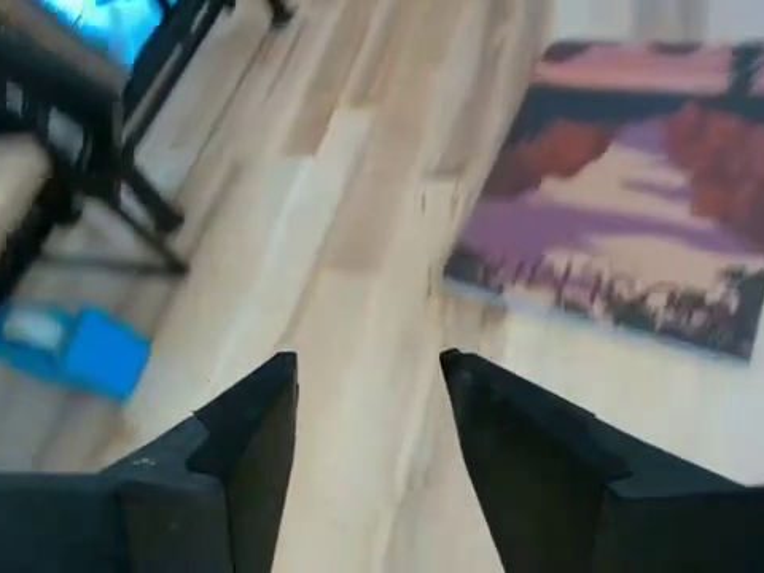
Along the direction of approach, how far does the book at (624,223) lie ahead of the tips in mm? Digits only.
194
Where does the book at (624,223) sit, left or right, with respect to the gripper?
right
